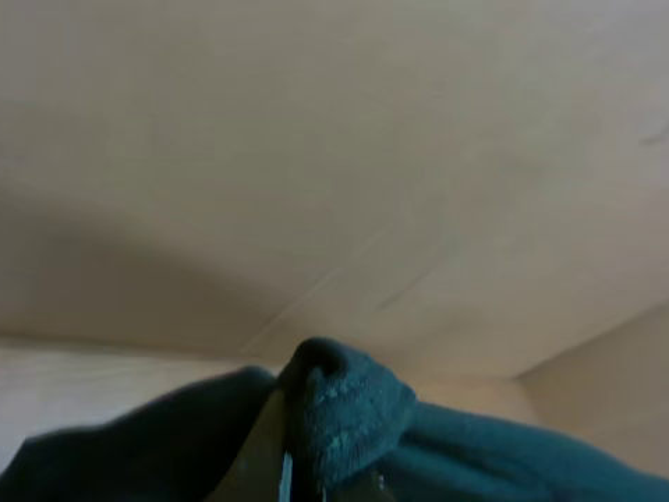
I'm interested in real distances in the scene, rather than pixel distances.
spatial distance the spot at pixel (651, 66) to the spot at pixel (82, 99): 436 millimetres
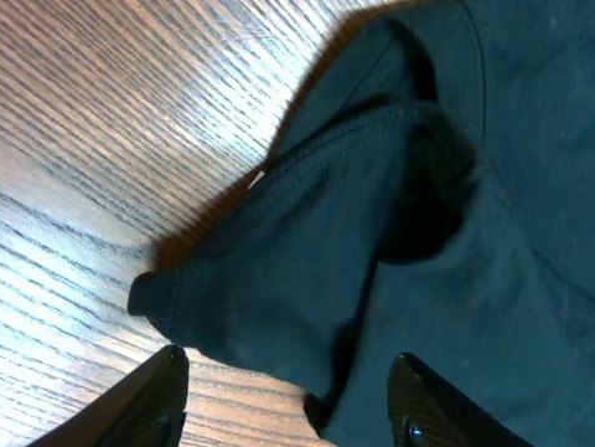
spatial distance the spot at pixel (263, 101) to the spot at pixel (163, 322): 90 millimetres
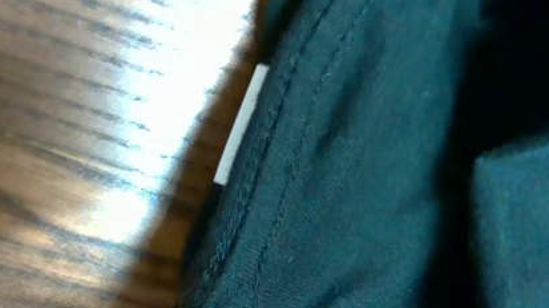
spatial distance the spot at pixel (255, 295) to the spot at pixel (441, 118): 63 millimetres
